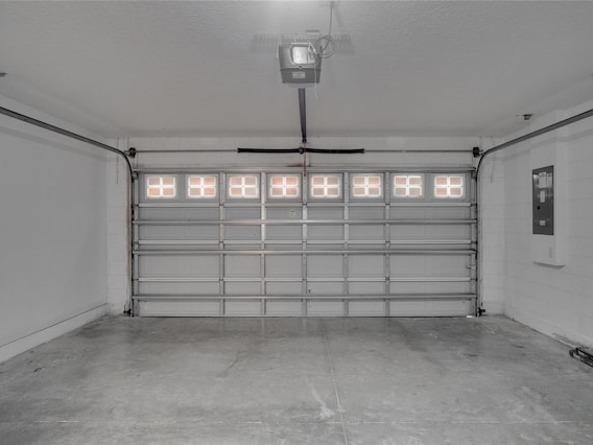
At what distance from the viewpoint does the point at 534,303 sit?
511 cm

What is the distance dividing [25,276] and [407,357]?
4.61m

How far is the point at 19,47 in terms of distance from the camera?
296 centimetres

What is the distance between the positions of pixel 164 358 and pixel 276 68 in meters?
3.35

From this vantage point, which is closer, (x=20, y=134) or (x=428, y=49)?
(x=428, y=49)

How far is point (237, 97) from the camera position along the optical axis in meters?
4.12

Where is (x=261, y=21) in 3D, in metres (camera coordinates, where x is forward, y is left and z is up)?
(2.53, 0.24, 1.41)

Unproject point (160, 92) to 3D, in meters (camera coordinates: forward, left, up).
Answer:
(3.97, 1.48, 1.41)

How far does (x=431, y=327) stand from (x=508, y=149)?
3102 millimetres

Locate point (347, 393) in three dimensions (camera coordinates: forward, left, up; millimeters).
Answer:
(3246, -460, -1542)

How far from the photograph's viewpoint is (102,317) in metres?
5.92

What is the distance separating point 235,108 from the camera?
4505 millimetres

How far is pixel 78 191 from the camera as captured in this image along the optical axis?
17.8ft

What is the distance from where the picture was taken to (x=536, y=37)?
2.69m

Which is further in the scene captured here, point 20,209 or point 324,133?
point 324,133

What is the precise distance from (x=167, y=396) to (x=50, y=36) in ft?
10.1

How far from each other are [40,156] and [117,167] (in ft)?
4.78

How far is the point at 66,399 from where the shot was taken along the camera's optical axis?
3.22m

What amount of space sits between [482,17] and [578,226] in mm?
3185

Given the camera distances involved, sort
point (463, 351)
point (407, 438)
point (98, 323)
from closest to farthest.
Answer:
point (407, 438)
point (463, 351)
point (98, 323)

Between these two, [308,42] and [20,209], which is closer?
[308,42]

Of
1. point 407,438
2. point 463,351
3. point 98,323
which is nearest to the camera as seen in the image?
point 407,438

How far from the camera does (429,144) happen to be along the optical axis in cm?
592
